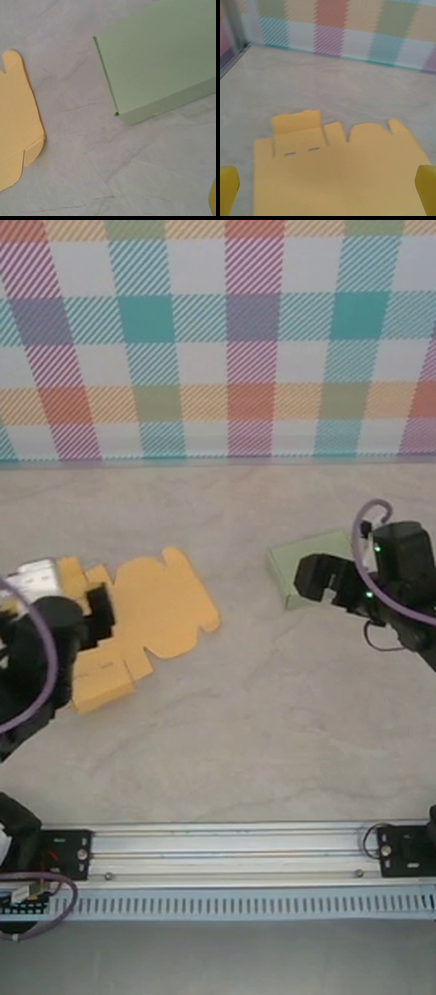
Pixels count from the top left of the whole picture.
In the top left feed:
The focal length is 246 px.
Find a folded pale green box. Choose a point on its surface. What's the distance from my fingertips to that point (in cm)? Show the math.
Where the fingertips would meet: at (86, 191), depth ~ 9.3 cm
Folded pale green box: at (185, 48), depth ~ 22.9 cm
Forward = object depth - fingertip depth = 22.9 - 9.3 = 13.6 cm
Right of the fingertips ~ 9.5 cm
Down from the fingertips ~ -8.3 cm
Straight-line distance = sqrt(forward**2 + right**2 + down**2) = sqrt(13.6**2 + 9.5**2 + (-8.3)**2) = 18.5 cm
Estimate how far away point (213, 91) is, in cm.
24.1
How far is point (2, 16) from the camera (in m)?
0.458
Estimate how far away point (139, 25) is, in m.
0.260
